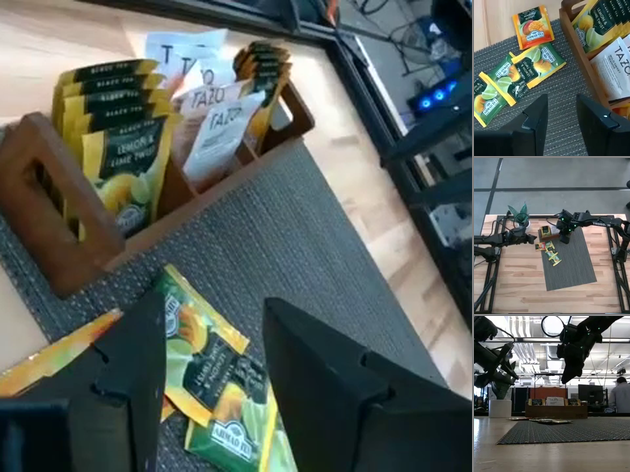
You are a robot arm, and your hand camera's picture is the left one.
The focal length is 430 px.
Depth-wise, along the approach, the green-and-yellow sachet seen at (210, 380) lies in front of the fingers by 5 in.
